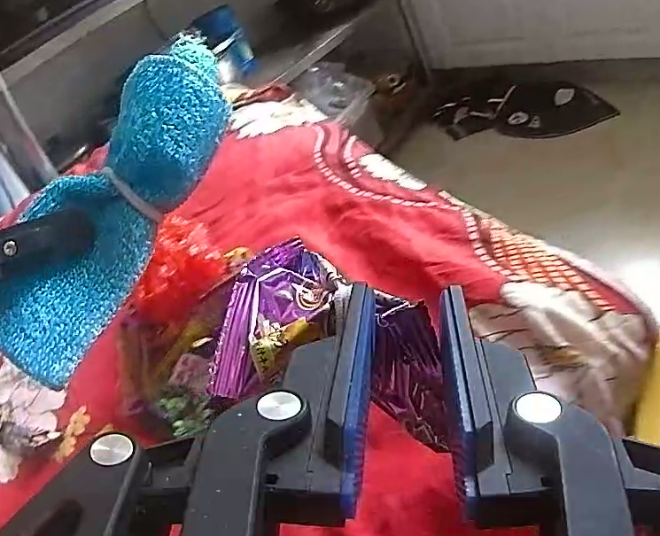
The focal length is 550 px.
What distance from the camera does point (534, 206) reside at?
1175 mm

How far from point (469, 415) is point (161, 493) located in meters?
0.047

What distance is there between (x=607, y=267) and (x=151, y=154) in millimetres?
970

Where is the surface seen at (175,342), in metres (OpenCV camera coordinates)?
(-0.101, 0.051, 0.346)

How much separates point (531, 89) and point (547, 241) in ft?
2.091

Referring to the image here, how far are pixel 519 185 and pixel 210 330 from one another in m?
1.077

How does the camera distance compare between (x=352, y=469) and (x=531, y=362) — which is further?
(x=531, y=362)

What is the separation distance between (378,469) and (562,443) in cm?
19.1

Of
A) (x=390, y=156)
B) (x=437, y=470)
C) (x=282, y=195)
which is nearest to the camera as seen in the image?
(x=437, y=470)

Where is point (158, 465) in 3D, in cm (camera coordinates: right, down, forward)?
(-2.8, 3.2, 7.9)

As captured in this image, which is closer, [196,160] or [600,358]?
[196,160]

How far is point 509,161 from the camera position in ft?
4.380

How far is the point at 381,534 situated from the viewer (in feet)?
0.729

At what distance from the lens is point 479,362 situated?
92mm

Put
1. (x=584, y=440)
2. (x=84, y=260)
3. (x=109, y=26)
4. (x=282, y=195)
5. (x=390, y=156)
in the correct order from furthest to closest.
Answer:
(x=390, y=156) → (x=109, y=26) → (x=282, y=195) → (x=84, y=260) → (x=584, y=440)

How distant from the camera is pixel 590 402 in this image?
23.4 cm

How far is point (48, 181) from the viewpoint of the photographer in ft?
2.942

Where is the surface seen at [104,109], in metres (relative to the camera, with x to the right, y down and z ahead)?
(-0.578, -0.370, 1.243)

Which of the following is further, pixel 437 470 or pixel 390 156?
pixel 390 156

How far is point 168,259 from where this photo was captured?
0.326 meters

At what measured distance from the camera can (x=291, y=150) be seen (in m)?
0.520

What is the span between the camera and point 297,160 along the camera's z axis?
503 mm

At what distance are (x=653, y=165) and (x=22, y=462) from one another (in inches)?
50.48
